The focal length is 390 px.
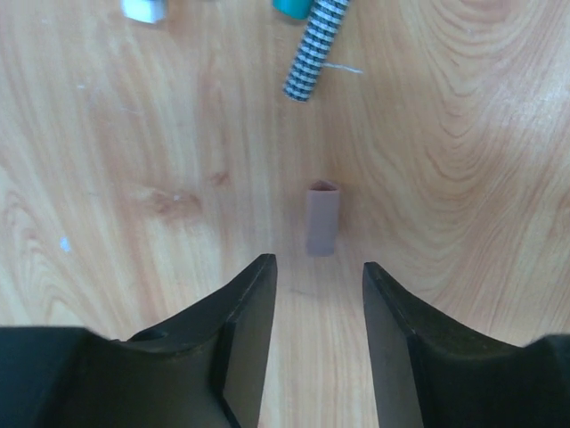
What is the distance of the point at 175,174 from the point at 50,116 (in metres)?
0.06

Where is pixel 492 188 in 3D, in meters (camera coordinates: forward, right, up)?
(0.132, 0.075, 0.009)

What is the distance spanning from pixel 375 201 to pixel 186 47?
91mm

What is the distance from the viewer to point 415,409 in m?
0.06

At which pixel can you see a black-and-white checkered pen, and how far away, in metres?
(313, 49), 0.123 metres

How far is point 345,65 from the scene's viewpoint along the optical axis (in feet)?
0.43

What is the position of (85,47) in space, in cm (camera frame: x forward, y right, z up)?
(15.9, -7.8, 6.6)

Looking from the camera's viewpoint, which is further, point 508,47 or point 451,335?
point 508,47

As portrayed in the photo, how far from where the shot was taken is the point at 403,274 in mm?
160

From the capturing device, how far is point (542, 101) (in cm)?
11.5

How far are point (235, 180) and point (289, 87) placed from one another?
50 mm

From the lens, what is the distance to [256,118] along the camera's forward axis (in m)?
0.15

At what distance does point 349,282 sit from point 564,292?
8.6 cm

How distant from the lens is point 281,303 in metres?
0.19

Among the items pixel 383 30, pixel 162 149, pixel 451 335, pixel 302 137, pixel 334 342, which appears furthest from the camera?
pixel 334 342

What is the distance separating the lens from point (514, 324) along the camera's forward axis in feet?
0.51

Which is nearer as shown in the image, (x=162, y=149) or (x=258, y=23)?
(x=258, y=23)

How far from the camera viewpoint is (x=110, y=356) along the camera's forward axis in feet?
0.13

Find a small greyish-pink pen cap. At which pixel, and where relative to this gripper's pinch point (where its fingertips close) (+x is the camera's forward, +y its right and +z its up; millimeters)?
[324, 218], offset (5, 3, 18)
